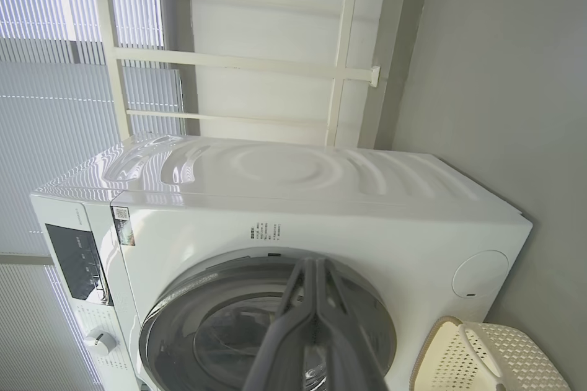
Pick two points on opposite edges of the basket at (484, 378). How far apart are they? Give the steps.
Physical size ≈ 27.7 cm
Edges: (411, 379), (562, 377)
Size in the image = √((562 - 411)² + (379 - 377)²) = 151 px
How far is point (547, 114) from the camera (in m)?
0.494
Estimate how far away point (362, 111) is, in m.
1.206
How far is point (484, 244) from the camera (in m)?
0.490
